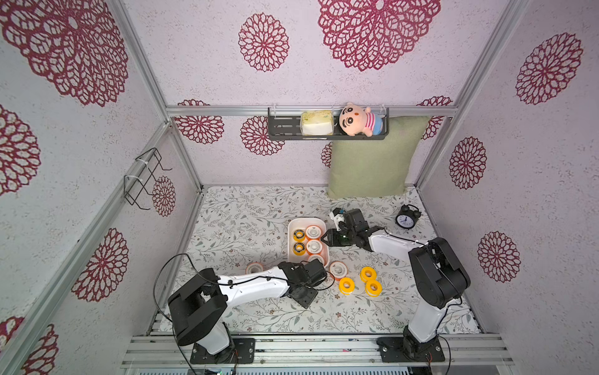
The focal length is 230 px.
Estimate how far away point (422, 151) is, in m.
1.142
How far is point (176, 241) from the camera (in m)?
1.072
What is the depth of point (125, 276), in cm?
75.6
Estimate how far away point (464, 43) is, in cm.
79.9
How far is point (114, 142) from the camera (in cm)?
70.5
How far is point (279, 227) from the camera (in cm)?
107.4
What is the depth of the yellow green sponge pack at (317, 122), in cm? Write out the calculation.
Edges: (300, 122), (334, 122)
Real span ≈ 13.3 cm
Span in the image = 334 - 300 = 34 px
Distance = focal length * real span / span in the image = 230 * 13.3 / 34 = 90.0 cm
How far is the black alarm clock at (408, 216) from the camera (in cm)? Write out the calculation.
Edges: (401, 226), (414, 206)
Real span ≈ 11.0 cm
Span in the image = sqrt((414 - 401)^2 + (226 - 206)^2) = 24 px
Distance = focal length * real span / span in the image = 230 * 11.0 / 24 = 105.4 cm
